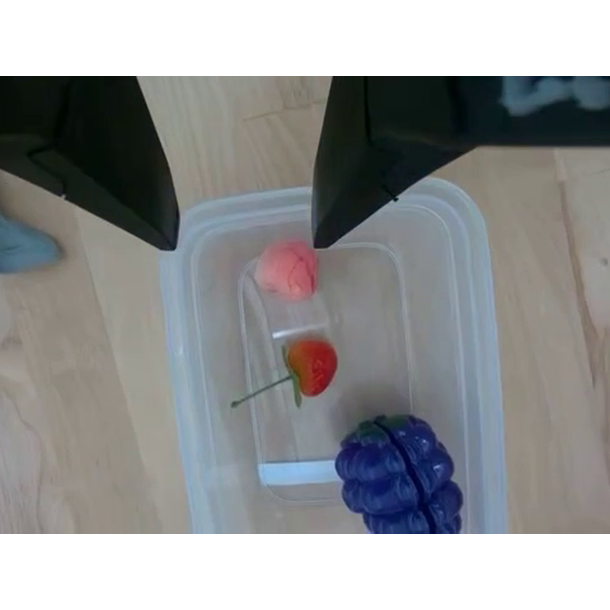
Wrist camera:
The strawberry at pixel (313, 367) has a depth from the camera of 18.8 cm.
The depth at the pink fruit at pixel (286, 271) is 18.0 cm.
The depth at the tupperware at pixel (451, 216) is 20.0 cm.
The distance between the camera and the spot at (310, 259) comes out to 18.3 cm.
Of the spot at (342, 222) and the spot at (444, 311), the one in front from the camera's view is the spot at (342, 222).
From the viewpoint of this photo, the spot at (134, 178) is 7.8 cm away.
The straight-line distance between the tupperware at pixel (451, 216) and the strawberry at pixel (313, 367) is 9.8 cm.
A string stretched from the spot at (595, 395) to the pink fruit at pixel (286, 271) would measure 16.5 cm.
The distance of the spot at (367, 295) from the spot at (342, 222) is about 11.8 cm.
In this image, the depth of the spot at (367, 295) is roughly 20.4 cm.
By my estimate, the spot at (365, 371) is 20.7 cm from the camera.
